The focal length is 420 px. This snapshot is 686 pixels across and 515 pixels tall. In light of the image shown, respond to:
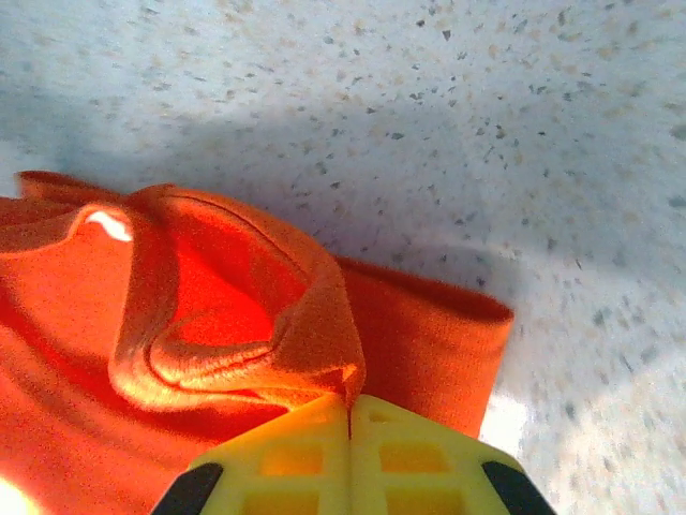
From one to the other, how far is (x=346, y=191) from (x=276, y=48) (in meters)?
0.053

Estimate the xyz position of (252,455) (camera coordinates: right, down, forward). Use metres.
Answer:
(-0.015, 0.031, 0.066)

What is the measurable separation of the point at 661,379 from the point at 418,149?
0.096 meters

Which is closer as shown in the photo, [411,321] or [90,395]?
[411,321]

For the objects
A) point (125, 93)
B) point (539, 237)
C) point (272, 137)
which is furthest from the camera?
point (125, 93)

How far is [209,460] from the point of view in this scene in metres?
0.064

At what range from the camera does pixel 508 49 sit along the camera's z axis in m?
0.114

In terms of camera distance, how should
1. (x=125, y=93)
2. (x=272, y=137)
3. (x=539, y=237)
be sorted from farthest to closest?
(x=125, y=93) > (x=272, y=137) > (x=539, y=237)

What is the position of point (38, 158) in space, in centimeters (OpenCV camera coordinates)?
(-14.8, -5.0, 20.0)

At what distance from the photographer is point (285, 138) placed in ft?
0.480

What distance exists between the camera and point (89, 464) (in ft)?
0.560

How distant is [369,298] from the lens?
133 mm

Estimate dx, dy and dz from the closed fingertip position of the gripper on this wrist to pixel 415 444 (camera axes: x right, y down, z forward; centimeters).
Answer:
(1.1, -0.4, -2.2)

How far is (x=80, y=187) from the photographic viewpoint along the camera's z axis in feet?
0.606

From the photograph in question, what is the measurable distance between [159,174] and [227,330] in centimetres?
7.7

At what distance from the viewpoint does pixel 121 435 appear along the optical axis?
167 mm

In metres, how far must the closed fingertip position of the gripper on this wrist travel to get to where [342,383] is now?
0.008

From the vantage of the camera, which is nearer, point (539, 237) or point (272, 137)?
point (539, 237)

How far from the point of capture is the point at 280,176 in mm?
151

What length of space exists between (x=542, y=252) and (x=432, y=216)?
34 mm

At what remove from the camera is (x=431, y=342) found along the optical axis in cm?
12.6

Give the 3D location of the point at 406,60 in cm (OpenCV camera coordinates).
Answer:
(1.9, -6.0, 12.5)

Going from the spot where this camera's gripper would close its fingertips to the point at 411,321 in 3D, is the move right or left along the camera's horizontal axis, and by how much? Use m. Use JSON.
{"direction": "right", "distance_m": 0.019}

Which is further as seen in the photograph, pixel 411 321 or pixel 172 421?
pixel 172 421

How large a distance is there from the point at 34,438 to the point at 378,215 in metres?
0.173

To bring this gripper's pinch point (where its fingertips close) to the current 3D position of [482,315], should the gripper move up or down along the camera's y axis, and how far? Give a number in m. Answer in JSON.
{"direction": "up", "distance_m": 0.018}
